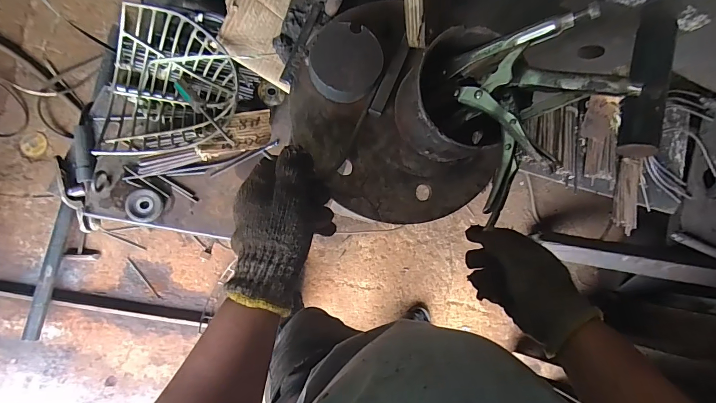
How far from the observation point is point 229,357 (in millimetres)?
290

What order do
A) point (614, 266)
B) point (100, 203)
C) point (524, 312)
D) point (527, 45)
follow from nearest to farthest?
point (527, 45) → point (524, 312) → point (100, 203) → point (614, 266)

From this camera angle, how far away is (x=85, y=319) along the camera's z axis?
108.6 cm

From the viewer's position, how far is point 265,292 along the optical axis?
29.9 cm

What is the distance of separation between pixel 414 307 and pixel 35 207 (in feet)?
3.90

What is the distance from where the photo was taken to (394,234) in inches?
49.84

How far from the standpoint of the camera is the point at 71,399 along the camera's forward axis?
3.563 ft

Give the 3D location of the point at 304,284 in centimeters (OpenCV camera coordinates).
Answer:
(-17.5, 26.8, 120.5)

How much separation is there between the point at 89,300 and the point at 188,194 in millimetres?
698

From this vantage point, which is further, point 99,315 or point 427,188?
point 99,315

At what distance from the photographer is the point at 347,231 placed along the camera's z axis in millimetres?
1243

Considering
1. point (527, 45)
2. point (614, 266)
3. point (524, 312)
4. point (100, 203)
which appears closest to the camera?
point (527, 45)

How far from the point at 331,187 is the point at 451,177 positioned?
13.9 centimetres

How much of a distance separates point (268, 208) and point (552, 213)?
4.388 feet

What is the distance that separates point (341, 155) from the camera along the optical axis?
387mm

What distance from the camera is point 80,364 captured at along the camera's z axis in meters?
1.09

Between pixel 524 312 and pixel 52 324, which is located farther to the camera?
pixel 52 324

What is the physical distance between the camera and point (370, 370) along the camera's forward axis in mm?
298

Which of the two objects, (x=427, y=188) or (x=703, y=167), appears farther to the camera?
(x=703, y=167)

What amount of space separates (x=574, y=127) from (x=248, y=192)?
35.78 inches

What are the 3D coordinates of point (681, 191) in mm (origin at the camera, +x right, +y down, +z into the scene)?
(879, -26, 1008)

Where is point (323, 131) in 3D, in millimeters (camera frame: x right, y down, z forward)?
(-36, -73, 387)

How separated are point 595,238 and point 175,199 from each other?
1385 millimetres
